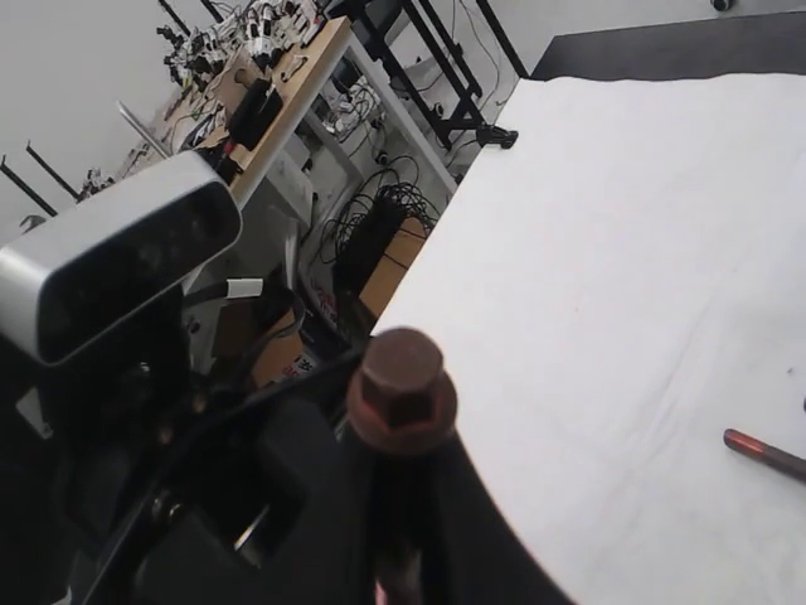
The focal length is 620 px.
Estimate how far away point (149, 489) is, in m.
0.15
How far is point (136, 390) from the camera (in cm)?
18.1
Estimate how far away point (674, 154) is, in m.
0.51
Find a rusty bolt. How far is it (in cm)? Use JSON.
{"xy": [401, 396], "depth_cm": 8.5}
